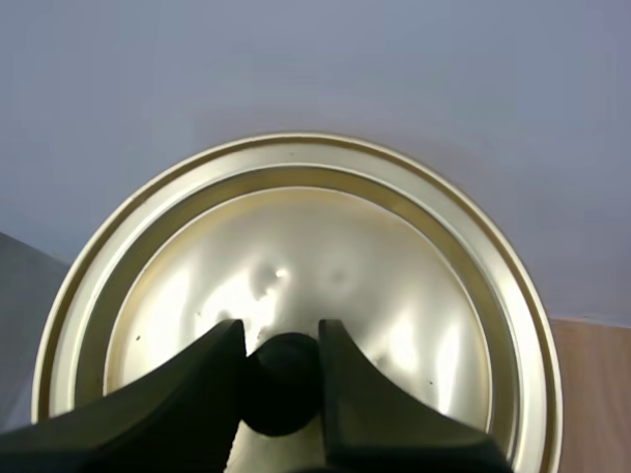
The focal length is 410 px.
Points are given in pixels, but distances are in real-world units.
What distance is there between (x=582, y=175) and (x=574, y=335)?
149 millimetres

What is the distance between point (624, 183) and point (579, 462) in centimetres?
19.3

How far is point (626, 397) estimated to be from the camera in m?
0.28

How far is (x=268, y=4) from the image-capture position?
0.23 meters

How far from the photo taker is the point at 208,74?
24.4 centimetres

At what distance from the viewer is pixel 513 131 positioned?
23.2 centimetres

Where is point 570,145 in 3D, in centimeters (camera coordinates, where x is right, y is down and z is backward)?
(14.6, -5.2, -22.5)

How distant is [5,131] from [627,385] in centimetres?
47.3

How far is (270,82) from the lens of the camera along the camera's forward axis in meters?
0.24

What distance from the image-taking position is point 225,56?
9.40 inches

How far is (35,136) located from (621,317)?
0.44m

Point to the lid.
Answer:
[297, 287]

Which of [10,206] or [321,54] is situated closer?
[321,54]

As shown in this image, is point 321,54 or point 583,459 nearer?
point 321,54

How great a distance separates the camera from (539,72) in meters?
0.22

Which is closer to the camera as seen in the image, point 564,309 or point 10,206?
point 564,309

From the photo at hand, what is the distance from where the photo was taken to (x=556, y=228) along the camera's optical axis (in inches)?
9.42

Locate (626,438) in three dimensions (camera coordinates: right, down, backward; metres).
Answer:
(0.216, 0.140, -0.273)
